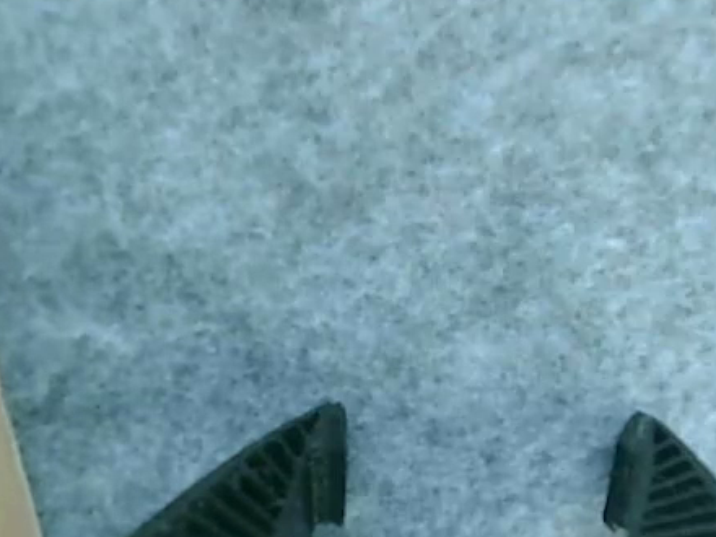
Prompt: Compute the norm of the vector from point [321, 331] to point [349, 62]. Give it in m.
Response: 0.042

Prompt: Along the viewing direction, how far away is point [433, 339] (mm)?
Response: 116

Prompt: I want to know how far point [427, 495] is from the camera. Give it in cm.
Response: 11.8

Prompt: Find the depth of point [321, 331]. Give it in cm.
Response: 11.7

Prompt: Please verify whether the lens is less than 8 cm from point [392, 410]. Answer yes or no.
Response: no

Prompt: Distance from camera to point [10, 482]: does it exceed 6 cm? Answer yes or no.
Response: yes

